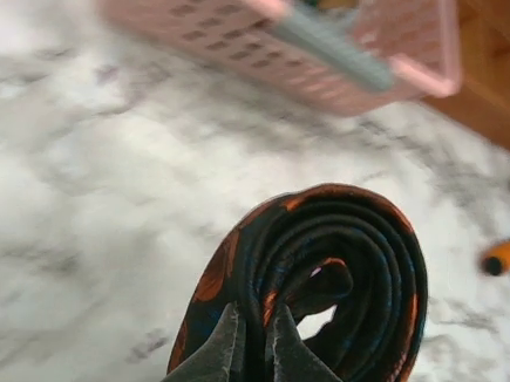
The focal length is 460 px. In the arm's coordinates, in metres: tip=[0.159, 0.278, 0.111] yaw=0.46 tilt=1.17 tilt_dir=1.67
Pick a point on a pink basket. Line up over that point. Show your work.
Pink basket: at (233, 19)
Where the gripper would land: (140, 325)
Offset right in the picture: about 0.016 m
Offset up in the picture: about 0.142 m
Picture right, in the arm's axes = (cos(yaw), sin(yaw)) = (cos(0.46), sin(0.46)) = (0.896, 0.444)
Picture up, in the arm's axes = (-sin(yaw), cos(yaw)) = (-0.444, 0.896)
Move = offset right * picture right + offset up * picture up = 0.016 * (0.896, 0.444) + 0.142 * (-0.444, 0.896) = (-0.049, 0.134) m
Goal = tip + move = (0.159, 0.278) + (-0.049, 0.134) = (0.110, 0.412) m
Distance to move = sqrt((-0.049)^2 + 0.134^2) = 0.143 m
Lined up to begin with (within 0.02 m)? 0.143 >= 0.02, so no
